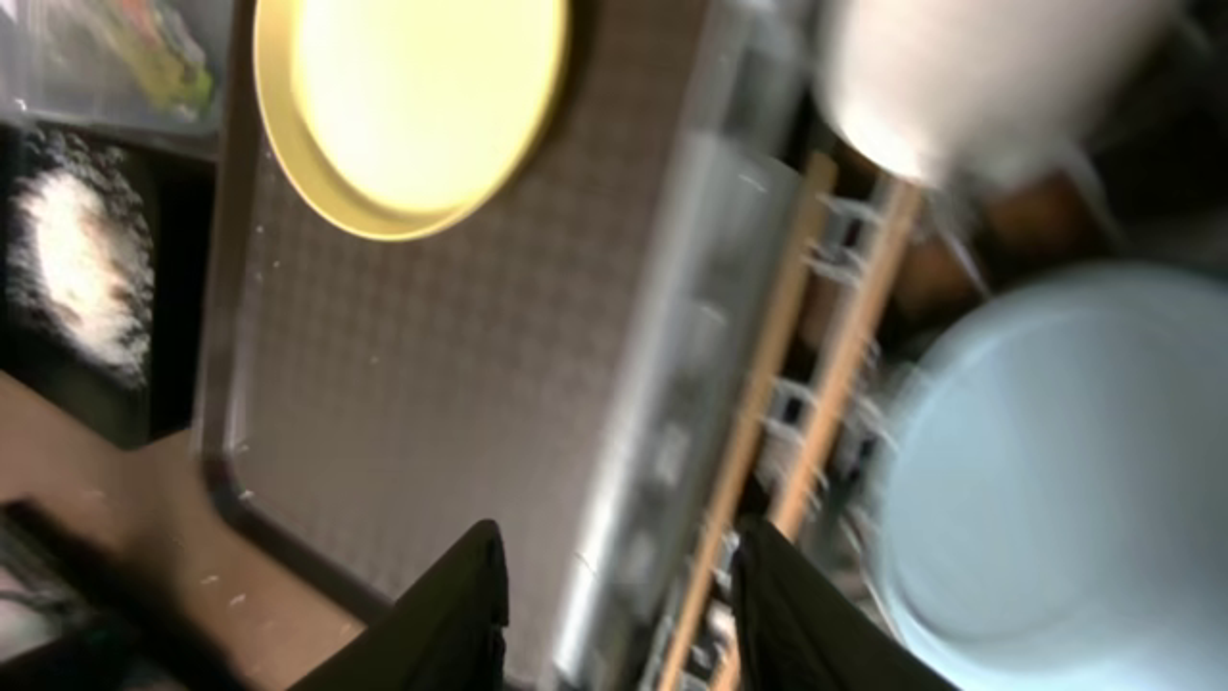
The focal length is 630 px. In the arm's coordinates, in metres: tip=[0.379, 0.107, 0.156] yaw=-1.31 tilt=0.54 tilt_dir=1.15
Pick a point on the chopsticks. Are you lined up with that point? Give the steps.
Chopsticks: pixel (751, 415)
Where the gripper would land: (780, 402)
Gap right in the picture ≈ -0.010 m
Gap up in the picture ≈ -0.006 m
Picture right, in the arm's axes = (cos(yaw), sin(yaw)) = (cos(-1.31), sin(-1.31)) = (0.258, -0.966)
Picture up, in the arm's axes = (-sin(yaw), cos(yaw)) = (0.966, 0.258)
Move = gap right × picture right + gap up × picture up = -0.010 × (0.258, -0.966) + (-0.006) × (0.966, 0.258) = (-0.008, 0.008) m
New position = tip + move = (0.379, 0.107) + (-0.008, 0.008) = (0.371, 0.115) m
Length of the move = √((-0.008)² + 0.008²) = 0.011 m
Lined up (within 0.02 m)? 0.011 < 0.02, so yes
